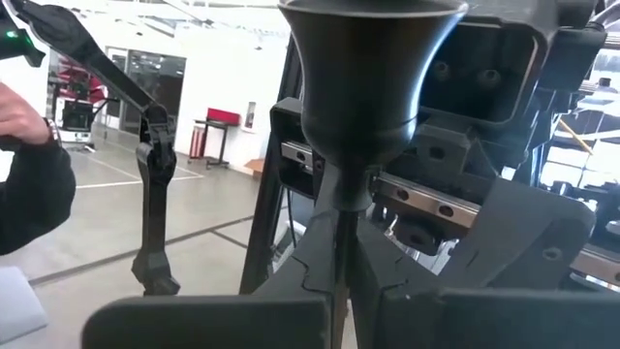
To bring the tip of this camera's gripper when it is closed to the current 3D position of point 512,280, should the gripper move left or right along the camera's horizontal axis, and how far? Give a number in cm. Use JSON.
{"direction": "right", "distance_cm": 6.2}

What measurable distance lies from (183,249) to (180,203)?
3.872 ft

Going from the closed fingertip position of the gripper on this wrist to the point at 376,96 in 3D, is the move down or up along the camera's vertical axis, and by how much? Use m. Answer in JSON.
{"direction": "up", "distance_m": 0.037}

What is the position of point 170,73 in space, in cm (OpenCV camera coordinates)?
(-239.9, -181.1, 547.7)

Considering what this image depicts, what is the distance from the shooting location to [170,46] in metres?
5.42

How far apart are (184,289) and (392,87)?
2390mm

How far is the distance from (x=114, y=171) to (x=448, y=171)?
4.94m

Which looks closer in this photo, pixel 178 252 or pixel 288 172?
pixel 288 172

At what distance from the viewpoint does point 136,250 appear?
249.1cm

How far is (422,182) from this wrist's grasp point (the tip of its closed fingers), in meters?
0.06

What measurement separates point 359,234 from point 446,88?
0.282ft

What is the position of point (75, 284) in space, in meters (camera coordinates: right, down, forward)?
(-1.464, 0.684, 1.950)

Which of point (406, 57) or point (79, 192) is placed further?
point (79, 192)

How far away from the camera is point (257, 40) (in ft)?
17.63

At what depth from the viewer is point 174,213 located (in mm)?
3403

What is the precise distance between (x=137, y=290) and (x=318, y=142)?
7.760 feet

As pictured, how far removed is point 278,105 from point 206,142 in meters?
5.83

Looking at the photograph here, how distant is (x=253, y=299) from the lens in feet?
0.12

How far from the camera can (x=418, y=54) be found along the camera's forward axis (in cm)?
7.0

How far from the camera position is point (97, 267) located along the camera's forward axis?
85.57 inches

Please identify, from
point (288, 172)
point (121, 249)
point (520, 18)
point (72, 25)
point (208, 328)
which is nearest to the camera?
point (208, 328)

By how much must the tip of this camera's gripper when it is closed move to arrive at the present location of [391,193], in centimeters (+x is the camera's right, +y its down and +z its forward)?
(3.2, -1.0, 4.7)

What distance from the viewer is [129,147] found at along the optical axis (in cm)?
560.1

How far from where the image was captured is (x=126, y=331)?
3.5 centimetres

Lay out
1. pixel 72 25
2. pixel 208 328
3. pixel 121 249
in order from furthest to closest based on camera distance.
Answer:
1. pixel 121 249
2. pixel 72 25
3. pixel 208 328

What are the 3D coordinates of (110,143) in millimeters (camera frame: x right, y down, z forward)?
(-3552, -580, 5613)

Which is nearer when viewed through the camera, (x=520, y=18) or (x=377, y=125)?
(x=377, y=125)
